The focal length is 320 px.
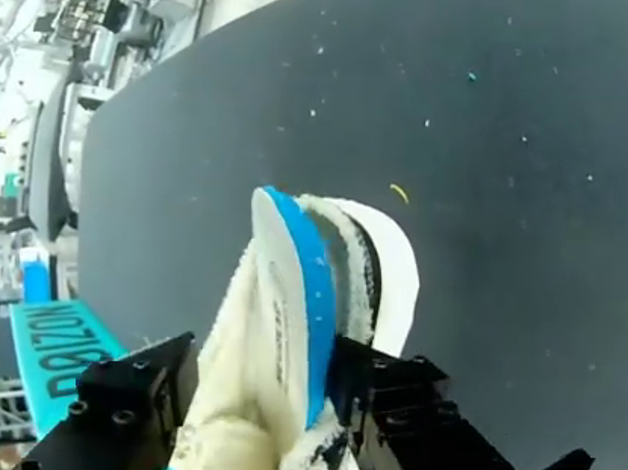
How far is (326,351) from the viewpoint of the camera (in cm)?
9.4

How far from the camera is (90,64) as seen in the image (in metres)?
2.104

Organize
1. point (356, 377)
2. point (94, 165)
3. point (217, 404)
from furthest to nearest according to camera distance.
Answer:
point (94, 165), point (217, 404), point (356, 377)

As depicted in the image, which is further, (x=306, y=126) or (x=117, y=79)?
(x=117, y=79)

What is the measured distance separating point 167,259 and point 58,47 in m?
3.773

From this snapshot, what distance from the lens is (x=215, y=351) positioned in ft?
0.399

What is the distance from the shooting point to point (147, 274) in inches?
12.18

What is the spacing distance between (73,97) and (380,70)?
123.7 centimetres

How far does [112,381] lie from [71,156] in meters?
1.235

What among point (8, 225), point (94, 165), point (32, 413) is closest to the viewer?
point (32, 413)

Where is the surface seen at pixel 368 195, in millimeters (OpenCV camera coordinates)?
(29, -20, 165)

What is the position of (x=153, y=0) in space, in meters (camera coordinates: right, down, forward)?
(-0.833, -1.323, 1.259)

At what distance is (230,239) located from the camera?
22.8 centimetres

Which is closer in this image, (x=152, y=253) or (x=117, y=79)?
(x=152, y=253)

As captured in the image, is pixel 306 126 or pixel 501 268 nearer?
pixel 501 268

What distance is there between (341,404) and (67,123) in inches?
50.10

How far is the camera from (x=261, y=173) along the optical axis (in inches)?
8.30

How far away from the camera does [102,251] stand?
406mm

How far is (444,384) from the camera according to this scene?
0.254 feet

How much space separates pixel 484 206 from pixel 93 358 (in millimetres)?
426

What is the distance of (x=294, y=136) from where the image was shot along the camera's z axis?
193 millimetres

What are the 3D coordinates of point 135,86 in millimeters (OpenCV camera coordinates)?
(-236, -204, 351)

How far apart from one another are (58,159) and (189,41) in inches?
39.83
